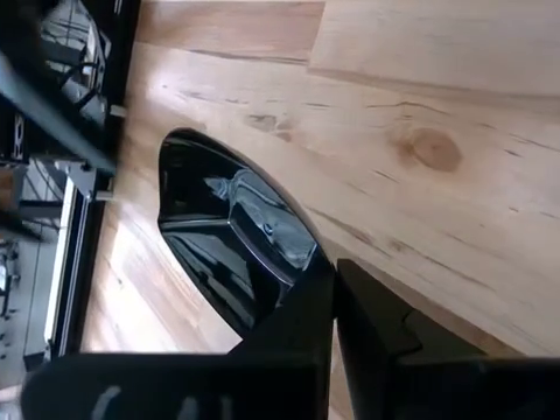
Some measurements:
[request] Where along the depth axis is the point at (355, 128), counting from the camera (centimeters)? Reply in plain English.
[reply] Seen from the camera, the point at (355, 128) lies at a depth of 20.9 cm.
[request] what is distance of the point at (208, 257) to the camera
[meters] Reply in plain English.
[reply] From the viewpoint of this photo, the point at (208, 257) is 0.153 m away.
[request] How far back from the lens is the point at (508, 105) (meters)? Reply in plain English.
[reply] The estimated depth of the point at (508, 105) from the camera is 0.150 m.
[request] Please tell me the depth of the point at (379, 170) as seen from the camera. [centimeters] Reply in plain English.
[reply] Seen from the camera, the point at (379, 170) lies at a depth of 19.6 cm.
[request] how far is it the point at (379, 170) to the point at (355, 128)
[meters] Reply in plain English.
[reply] The distance separating the point at (379, 170) and the point at (355, 128) is roughly 0.030 m.
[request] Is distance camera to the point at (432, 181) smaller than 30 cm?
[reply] yes
